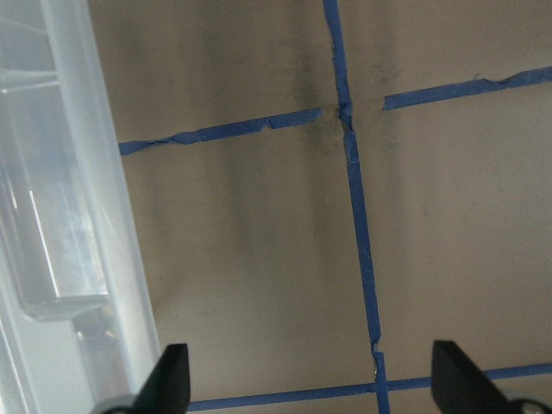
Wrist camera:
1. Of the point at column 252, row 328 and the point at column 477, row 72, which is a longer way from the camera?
the point at column 252, row 328
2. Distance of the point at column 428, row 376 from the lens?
34.6 cm
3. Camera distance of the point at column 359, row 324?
33.8 cm
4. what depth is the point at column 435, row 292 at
32.7 cm
